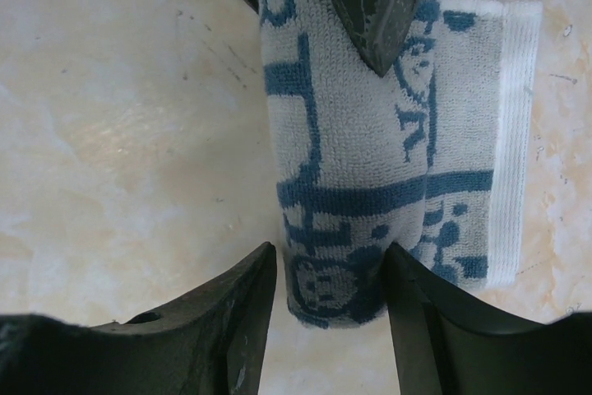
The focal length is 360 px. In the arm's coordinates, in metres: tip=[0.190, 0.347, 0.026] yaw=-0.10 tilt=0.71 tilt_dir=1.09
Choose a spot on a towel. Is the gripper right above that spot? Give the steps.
Towel: pixel (400, 146)
Where the gripper would land: (331, 248)
Gap right in the image ≈ 0.015 m
Gap up in the image ≈ 0.045 m
Image right, in the arm's axes = (cos(yaw), sin(yaw)) = (cos(-0.10), sin(-0.10)) = (0.995, -0.100)
Image up, in the arm's axes = (-sin(yaw), cos(yaw)) = (0.100, 0.995)
Move = gap right × image right + gap up × image up = 0.015 × (0.995, -0.100) + 0.045 × (0.100, 0.995) = (0.019, 0.043) m
New position = tip + move = (0.190, 0.347) + (0.019, 0.043) = (0.209, 0.390) m
Length of the move = √(0.019² + 0.043²) = 0.047 m
Lined up (within 0.02 m)? 0.047 ≥ 0.02, so no
